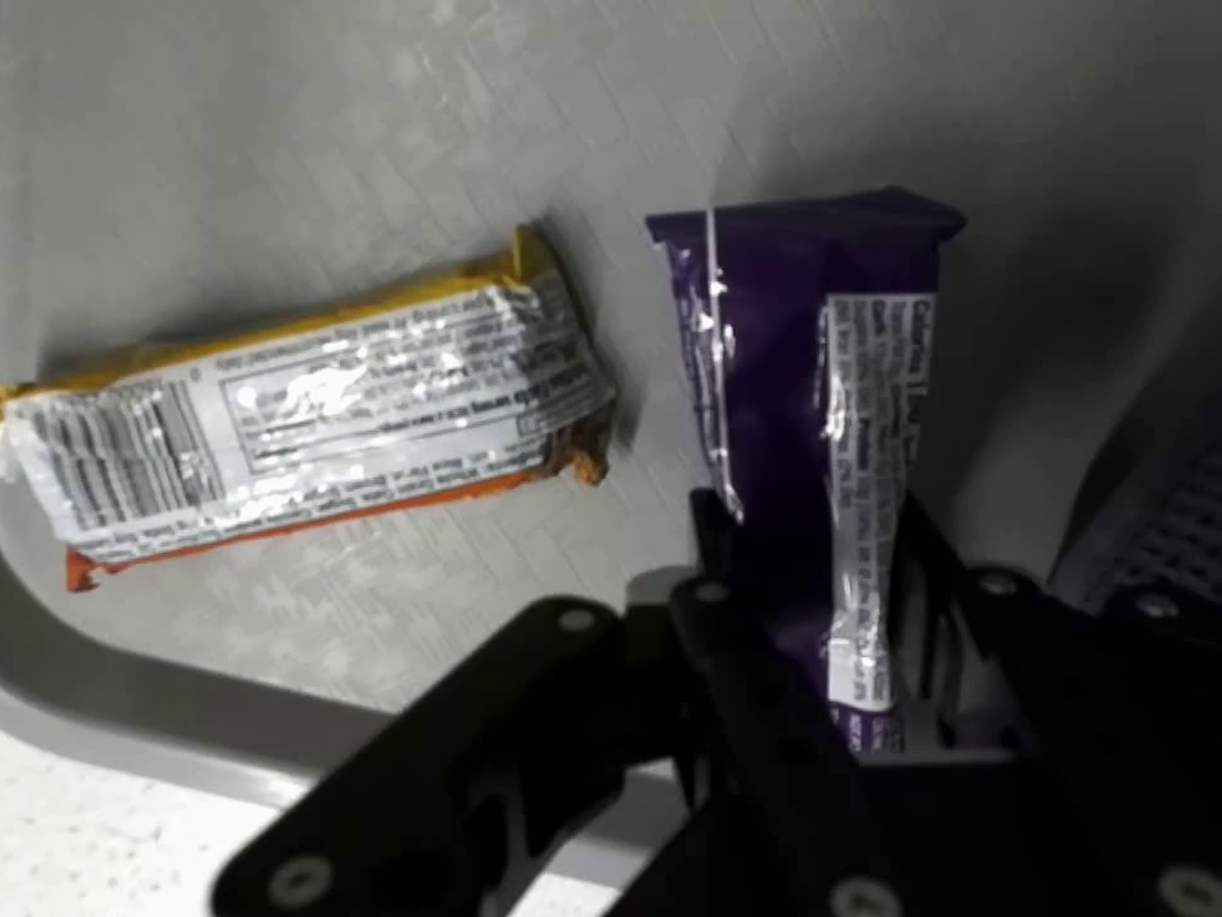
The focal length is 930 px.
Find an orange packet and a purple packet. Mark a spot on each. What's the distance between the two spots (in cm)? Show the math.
Orange packet: at (320, 414), depth ~ 16.8 cm
Purple packet: at (778, 343), depth ~ 14.0 cm
Offset in the image plane ~ 7.9 cm
Depth offset = 16.8 - 14.0 = 2.8 cm
Straight-line distance = sqrt(offset in the image plane**2 + depth offset**2) = sqrt(7.9**2 + 2.8**2) = 8.4 cm
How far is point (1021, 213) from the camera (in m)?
0.177
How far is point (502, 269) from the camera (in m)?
0.171
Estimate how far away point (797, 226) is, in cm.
13.7
